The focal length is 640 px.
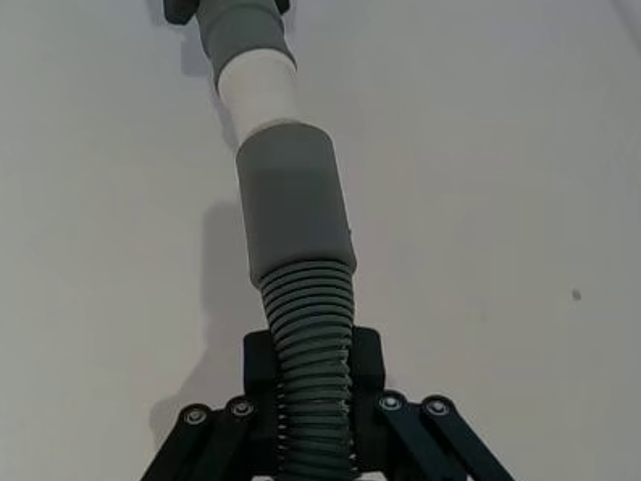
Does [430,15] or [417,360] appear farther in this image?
[430,15]

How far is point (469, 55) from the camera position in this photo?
0.400 metres

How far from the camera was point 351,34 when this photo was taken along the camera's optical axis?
0.375 m

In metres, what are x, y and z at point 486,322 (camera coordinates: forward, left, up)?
(0.305, -0.079, -0.039)

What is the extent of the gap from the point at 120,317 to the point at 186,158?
85mm

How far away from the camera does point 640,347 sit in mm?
326

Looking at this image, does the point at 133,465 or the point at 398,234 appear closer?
the point at 133,465

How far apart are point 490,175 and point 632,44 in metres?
0.178

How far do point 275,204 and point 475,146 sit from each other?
22.1cm

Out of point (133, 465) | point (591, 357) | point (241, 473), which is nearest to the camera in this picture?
point (241, 473)

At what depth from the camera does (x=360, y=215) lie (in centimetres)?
31.4

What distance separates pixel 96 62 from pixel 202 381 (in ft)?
0.541

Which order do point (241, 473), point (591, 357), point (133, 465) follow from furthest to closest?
point (591, 357) → point (133, 465) → point (241, 473)

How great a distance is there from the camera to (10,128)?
27.3 cm

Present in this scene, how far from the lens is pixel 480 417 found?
27.7 cm

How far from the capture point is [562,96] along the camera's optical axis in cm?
40.6

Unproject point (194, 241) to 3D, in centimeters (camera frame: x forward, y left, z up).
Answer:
(27.7, 5.5, -0.1)

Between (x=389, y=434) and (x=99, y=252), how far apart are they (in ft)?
0.529

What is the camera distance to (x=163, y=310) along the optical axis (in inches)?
10.11

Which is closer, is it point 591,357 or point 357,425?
point 357,425

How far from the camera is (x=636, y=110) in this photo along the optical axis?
41.9 centimetres

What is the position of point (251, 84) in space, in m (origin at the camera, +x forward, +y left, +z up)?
(0.189, 0.021, 0.046)

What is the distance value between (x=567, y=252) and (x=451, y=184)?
0.072 m
